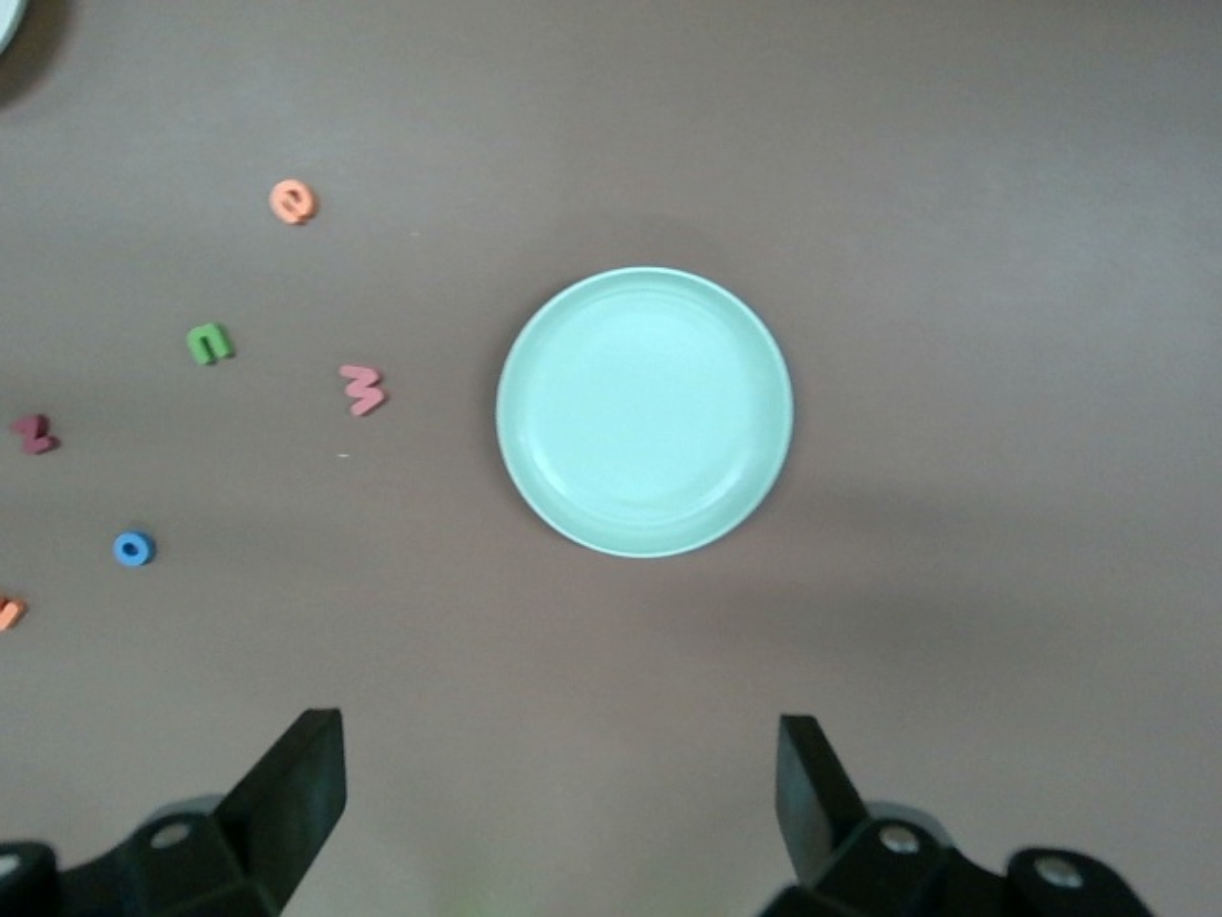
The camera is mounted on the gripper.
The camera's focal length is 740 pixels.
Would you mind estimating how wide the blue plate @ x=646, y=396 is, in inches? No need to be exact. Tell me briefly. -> Roughly 8 in.
